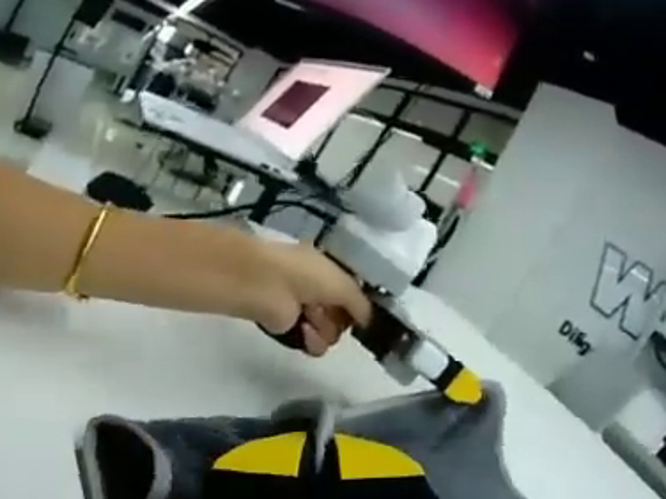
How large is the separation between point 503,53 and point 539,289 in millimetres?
2376

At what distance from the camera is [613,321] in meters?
2.06

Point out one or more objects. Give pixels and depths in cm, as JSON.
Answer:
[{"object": "towel", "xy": [144, 469], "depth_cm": 13.2}]

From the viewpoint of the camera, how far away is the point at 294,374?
12.94 inches

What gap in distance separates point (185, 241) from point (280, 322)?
0.08m

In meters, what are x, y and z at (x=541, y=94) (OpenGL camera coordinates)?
(1.791, 1.325, -2.661)

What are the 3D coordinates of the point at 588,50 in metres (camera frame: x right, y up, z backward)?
(1.827, 1.409, -1.915)

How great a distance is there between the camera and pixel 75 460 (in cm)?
12.6

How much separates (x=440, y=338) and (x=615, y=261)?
7.587 ft

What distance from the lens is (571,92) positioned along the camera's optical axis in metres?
2.49

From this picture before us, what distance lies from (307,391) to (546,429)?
1.808 ft

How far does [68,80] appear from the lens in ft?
8.57

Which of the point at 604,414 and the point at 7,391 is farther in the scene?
the point at 604,414

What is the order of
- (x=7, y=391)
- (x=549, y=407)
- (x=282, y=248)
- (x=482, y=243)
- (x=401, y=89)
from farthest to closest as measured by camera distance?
(x=401, y=89), (x=482, y=243), (x=549, y=407), (x=282, y=248), (x=7, y=391)

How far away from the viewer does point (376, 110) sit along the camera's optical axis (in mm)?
4839

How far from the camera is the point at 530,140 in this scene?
8.767 ft

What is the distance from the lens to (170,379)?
229 mm
